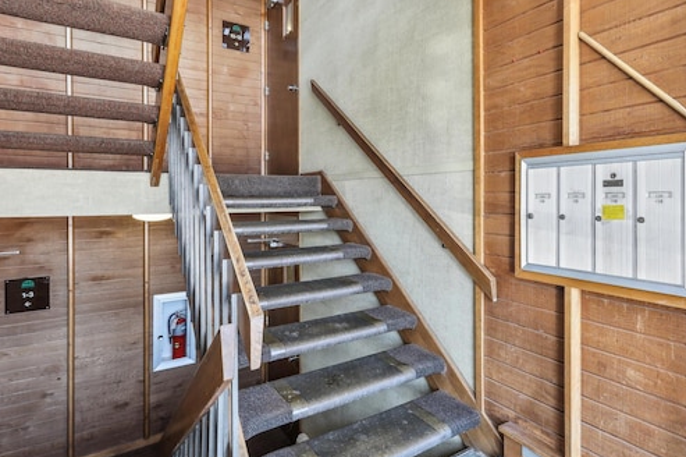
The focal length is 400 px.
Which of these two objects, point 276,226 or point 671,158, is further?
point 276,226

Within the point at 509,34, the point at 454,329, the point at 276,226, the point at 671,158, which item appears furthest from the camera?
the point at 276,226

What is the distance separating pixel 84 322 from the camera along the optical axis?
4.15 m

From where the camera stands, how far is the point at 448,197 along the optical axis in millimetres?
2157

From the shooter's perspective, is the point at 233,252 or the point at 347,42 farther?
the point at 347,42

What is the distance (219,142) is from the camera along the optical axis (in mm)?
4575

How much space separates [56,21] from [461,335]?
8.00 feet

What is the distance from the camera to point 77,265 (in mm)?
4087

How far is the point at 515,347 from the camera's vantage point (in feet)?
5.99

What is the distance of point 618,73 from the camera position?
1363 mm

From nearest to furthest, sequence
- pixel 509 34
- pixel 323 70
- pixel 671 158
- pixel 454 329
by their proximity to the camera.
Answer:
pixel 671 158 → pixel 509 34 → pixel 454 329 → pixel 323 70

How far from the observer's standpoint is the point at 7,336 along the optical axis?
3.90 meters

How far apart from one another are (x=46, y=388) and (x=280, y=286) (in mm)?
2972

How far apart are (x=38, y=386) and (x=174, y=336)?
1.14 m

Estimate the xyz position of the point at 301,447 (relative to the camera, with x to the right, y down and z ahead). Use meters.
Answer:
(-0.17, 0.94, 1.83)

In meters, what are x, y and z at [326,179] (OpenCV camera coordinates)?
(-0.13, -0.43, 3.48)

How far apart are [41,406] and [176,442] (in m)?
2.55

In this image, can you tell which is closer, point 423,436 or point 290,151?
point 423,436

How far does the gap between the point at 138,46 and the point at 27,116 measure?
1169 millimetres

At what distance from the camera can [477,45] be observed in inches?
74.8

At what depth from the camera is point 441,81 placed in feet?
7.16

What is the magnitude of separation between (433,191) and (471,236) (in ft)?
1.24

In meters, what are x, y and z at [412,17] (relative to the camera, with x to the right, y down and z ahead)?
(0.43, -1.30, 2.39)
